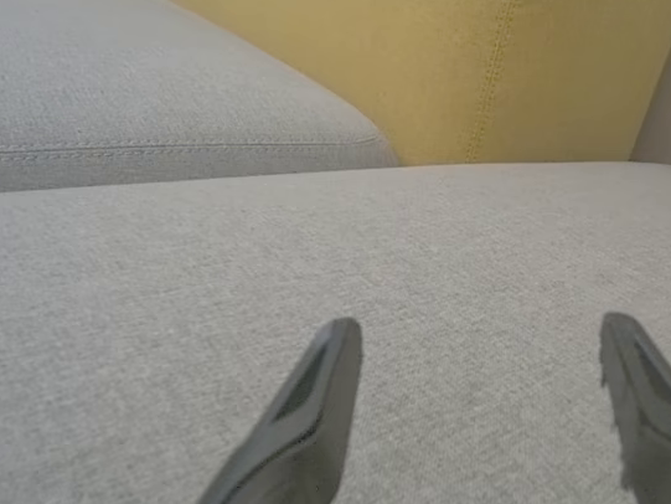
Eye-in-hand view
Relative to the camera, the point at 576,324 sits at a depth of 21.4 cm.
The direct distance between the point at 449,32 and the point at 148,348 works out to 50.7 cm.
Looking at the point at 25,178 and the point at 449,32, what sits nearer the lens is the point at 25,178.
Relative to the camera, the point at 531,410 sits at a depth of 16.9 cm.
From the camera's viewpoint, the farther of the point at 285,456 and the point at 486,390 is the point at 486,390.
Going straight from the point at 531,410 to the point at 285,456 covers 11.3 cm.
